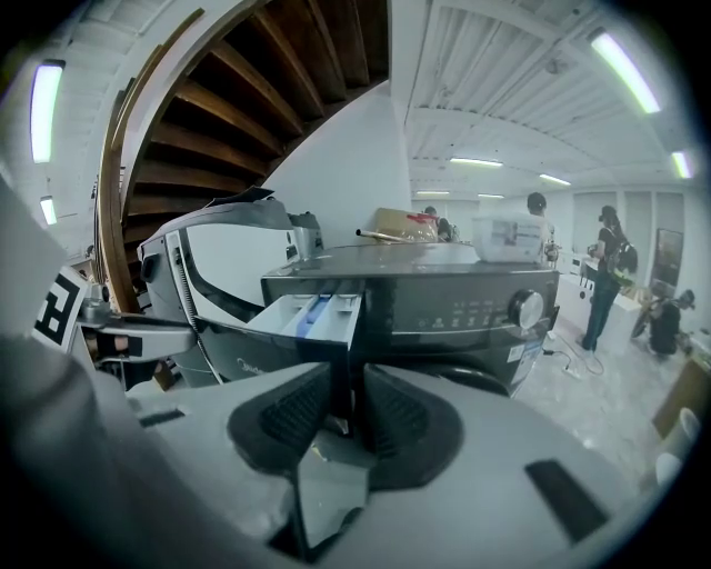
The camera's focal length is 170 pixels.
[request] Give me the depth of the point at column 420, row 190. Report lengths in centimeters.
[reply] I'd say 409.1 centimeters.
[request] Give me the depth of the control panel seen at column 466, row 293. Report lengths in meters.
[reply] Estimated at 0.220 meters.
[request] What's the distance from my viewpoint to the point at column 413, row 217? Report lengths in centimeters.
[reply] It's about 94.5 centimeters away.
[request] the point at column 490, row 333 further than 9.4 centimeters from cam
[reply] yes
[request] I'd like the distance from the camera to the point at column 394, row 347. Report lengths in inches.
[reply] About 10.3 inches.
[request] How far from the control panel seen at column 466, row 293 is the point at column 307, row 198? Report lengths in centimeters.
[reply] Just about 163.3 centimeters.
